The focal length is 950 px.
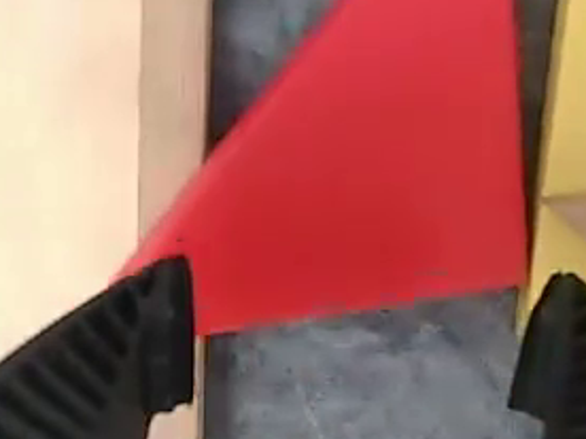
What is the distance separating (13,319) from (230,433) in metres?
0.040

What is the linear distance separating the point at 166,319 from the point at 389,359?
0.051 m

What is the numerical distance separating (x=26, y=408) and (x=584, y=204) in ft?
0.274

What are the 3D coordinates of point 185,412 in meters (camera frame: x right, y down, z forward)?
(-0.017, 0.030, 0.154)

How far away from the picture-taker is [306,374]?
0.522ft

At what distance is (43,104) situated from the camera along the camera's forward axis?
0.496 feet

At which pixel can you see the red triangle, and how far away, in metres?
(393, 183), 0.142 metres

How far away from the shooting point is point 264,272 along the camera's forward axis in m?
0.143

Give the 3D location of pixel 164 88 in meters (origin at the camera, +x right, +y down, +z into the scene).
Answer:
(-0.020, -0.020, 0.145)

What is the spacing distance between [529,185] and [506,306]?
0.065 ft

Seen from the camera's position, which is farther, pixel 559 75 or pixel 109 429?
pixel 559 75

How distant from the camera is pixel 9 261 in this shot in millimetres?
156

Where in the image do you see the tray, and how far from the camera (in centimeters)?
(177, 56), 14.3 centimeters

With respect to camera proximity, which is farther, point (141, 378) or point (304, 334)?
point (304, 334)

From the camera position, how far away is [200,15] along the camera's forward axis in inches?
5.58

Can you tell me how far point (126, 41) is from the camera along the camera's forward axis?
148 millimetres

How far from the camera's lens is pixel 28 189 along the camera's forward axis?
154mm

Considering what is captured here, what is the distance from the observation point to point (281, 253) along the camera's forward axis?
0.467 feet
